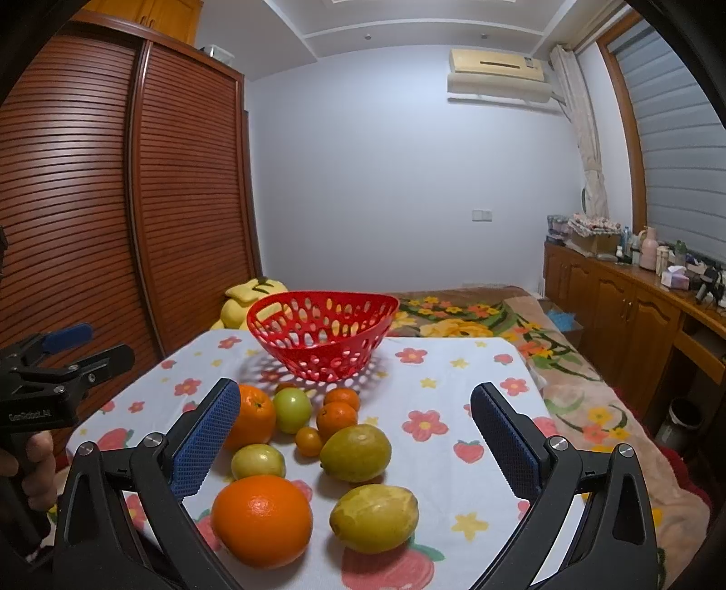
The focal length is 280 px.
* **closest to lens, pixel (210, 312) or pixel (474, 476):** pixel (474, 476)
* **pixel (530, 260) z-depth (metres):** 2.02
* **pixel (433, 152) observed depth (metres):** 1.92
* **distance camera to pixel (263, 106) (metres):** 2.02
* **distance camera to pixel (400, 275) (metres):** 2.32
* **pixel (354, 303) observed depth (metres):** 0.54
